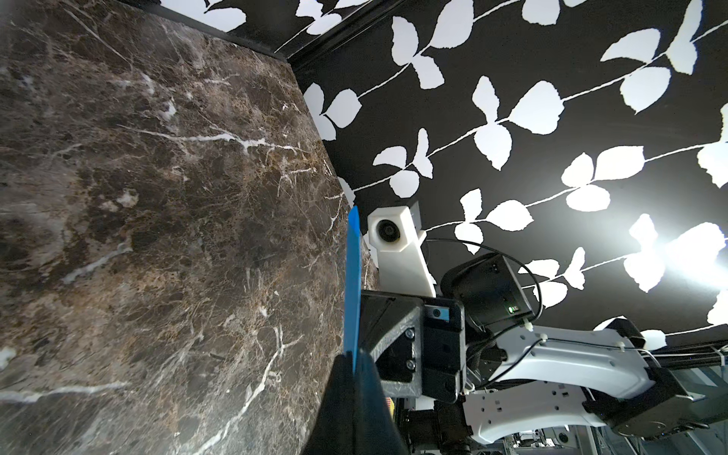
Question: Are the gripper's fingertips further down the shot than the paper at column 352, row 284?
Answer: Yes.

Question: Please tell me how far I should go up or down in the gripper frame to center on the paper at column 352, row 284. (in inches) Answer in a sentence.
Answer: The vertical component of the paper at column 352, row 284's offset from the gripper axis, in the wrist image, is 1.0 inches up.

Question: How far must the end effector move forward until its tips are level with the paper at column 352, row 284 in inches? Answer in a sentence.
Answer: Only counting the approach direction, the paper at column 352, row 284 is forward of the fingertip plane by 0.5 inches.

